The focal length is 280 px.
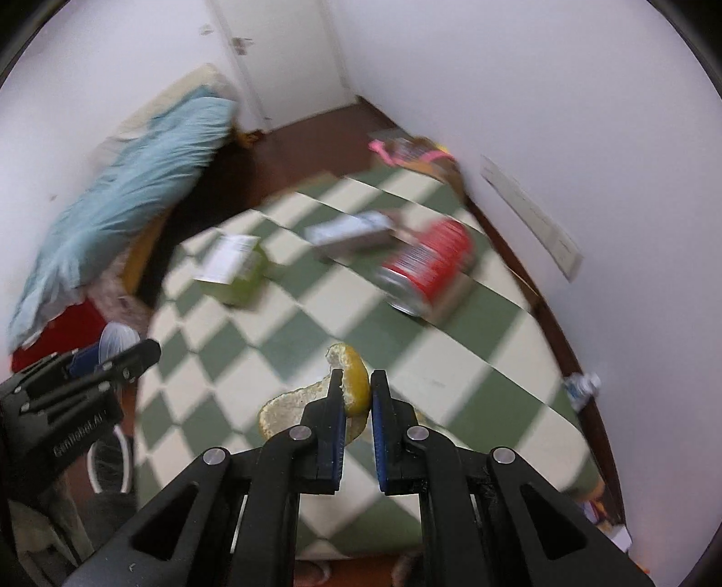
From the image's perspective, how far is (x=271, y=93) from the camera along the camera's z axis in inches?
77.09

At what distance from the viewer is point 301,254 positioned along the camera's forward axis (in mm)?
417

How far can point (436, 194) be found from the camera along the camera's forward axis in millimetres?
434

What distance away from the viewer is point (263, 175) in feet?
5.371

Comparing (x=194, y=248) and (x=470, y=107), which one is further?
(x=470, y=107)

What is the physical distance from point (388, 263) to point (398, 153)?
39.65 inches

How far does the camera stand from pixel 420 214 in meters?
0.411

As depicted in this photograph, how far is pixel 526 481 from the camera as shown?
49 millimetres

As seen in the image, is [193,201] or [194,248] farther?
[193,201]

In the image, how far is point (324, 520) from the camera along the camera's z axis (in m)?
0.201

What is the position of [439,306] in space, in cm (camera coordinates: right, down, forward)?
(9.0, 1.4, 31.5)

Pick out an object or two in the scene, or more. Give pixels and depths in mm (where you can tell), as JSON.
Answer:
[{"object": "small white-blue carton", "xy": [349, 234], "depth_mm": 366}, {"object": "white label", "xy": [226, 256], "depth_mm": 362}, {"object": "yellow citrus peel", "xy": [354, 377]}, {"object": "crumpled bottle", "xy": [583, 389], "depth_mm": 454}, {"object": "red drink can", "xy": [428, 270], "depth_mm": 277}]

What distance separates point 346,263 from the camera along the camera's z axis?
38.3 cm

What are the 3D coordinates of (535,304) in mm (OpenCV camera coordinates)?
(491, 25, 683)

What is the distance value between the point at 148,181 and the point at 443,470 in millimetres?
1182

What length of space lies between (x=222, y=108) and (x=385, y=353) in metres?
2.053

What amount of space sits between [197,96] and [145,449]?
2.499 meters

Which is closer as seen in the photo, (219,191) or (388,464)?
(388,464)
